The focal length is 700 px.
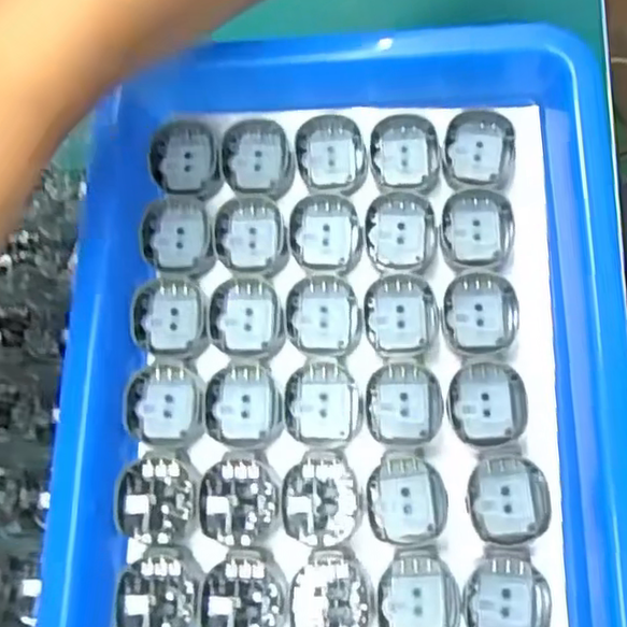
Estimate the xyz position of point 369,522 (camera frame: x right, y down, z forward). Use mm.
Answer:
(17, 64, 215)

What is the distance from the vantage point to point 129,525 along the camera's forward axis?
0.222 meters

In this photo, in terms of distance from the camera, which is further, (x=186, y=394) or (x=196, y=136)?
(x=196, y=136)

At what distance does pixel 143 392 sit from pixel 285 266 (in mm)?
62

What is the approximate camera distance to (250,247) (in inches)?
9.58

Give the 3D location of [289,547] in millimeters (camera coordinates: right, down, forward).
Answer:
(-7, 71, 215)

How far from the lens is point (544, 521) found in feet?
0.682

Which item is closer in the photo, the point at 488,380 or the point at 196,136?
the point at 488,380

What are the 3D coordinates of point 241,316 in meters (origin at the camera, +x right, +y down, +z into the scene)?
(-0.024, 0.001, 0.237)

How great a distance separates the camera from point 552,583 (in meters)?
0.202

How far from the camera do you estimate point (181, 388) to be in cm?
23.4

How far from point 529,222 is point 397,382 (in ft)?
0.257

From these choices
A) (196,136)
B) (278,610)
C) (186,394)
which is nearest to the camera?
(278,610)

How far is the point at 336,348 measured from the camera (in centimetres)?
23.0

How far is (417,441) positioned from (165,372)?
85 mm

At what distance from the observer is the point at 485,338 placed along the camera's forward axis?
0.223 m

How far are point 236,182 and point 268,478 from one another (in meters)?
0.103

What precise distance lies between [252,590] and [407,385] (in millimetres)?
77

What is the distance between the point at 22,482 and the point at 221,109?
0.510 ft

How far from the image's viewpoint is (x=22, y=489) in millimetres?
266

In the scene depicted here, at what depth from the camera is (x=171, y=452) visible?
0.228 metres

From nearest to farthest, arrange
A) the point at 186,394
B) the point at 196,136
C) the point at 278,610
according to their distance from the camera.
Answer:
the point at 278,610
the point at 186,394
the point at 196,136

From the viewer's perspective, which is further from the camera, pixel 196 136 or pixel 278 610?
pixel 196 136
